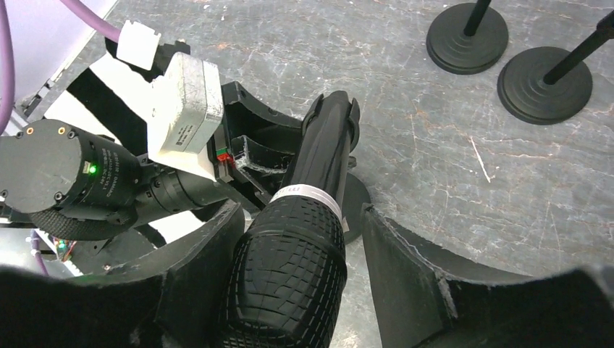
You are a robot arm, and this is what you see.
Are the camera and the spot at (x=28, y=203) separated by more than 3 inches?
yes
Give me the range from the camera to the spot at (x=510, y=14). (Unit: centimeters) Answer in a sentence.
Measured from the camera, the spot at (x=510, y=14) is 46.6 centimeters away.
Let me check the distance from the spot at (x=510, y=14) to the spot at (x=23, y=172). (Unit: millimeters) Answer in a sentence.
The distance separating the spot at (x=510, y=14) and the spot at (x=23, y=172) is roughly 601 millimeters.
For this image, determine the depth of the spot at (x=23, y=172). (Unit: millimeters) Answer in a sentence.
In camera coordinates, the spot at (x=23, y=172) has a depth of 177 millimeters.
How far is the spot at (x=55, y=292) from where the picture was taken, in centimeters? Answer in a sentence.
In camera coordinates, the spot at (x=55, y=292) has a depth of 4.1 centimeters.
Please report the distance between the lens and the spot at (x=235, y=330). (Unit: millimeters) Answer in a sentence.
Along the camera's viewing axis, the spot at (x=235, y=330) is 94 millimeters out.
